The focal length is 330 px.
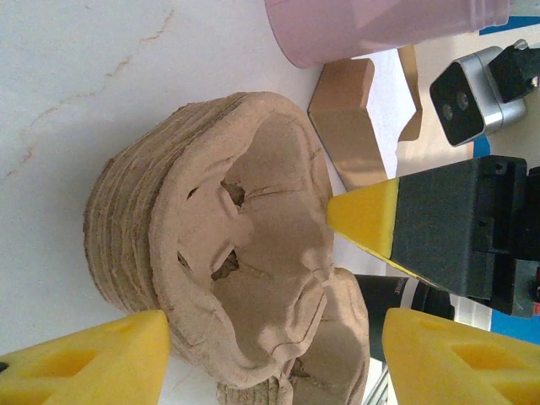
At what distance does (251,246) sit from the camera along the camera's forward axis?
182mm

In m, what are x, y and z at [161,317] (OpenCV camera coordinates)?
(-0.029, 0.031, 0.089)

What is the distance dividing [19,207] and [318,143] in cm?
13.0

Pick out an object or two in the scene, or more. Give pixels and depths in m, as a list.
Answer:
- carrier (219, 253): 0.167 m

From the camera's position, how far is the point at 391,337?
0.088 m

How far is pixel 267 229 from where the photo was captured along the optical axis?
0.183 metres

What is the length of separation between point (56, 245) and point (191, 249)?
0.056 meters

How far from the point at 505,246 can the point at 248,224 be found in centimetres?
12.0

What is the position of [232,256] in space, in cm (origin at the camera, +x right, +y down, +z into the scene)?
(-2.0, 2.9, 17.5)

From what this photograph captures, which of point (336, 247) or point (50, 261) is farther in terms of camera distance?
point (336, 247)

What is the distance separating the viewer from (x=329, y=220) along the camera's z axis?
16.7 centimetres

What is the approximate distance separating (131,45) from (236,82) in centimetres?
8.2

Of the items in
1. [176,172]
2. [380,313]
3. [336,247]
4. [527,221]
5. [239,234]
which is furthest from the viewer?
[336,247]

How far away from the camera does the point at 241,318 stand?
0.498 ft

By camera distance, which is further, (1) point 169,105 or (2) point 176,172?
(1) point 169,105

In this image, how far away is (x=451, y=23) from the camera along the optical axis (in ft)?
0.719

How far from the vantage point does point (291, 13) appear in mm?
249

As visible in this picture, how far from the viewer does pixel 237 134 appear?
0.365 feet
